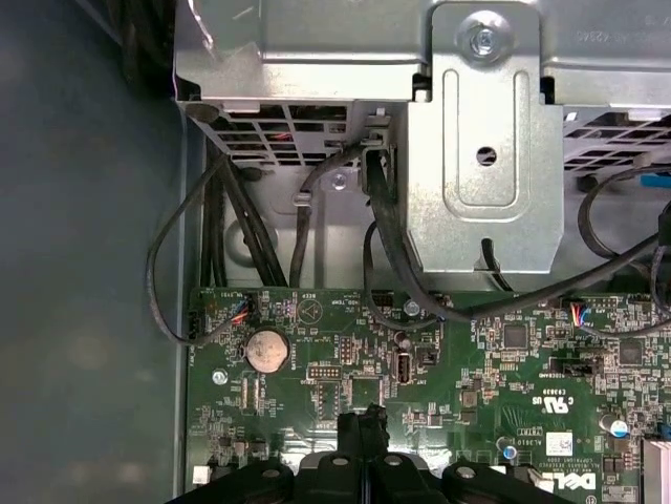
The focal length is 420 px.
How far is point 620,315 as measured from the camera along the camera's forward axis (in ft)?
0.685

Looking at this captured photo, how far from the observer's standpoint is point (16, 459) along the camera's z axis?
0.101 meters

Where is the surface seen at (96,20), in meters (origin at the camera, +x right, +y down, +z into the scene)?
(-0.076, -0.075, 0.131)

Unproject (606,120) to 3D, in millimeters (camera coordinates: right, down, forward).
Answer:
(96, -48, 145)

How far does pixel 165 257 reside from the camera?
7.29 inches

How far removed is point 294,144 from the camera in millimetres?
180

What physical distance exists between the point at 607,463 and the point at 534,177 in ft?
0.546

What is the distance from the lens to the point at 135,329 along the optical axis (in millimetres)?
160

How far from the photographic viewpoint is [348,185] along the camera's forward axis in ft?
0.733

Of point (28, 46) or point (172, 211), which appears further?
point (172, 211)

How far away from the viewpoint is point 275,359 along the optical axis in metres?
0.202

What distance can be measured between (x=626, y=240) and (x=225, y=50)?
222mm

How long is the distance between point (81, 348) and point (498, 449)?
0.191 m

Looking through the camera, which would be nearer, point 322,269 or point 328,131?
point 328,131

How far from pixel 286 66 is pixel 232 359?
0.461ft

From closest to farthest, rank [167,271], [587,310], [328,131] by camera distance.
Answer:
[328,131], [167,271], [587,310]

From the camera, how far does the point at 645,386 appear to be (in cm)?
20.7

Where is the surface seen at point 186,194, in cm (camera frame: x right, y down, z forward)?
(-7.2, -3.1, 20.2)

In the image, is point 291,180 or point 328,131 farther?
point 291,180

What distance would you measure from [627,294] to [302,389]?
0.563 ft

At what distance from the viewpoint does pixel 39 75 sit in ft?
0.352

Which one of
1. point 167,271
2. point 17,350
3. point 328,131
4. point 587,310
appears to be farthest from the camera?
point 587,310

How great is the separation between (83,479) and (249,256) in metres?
0.124
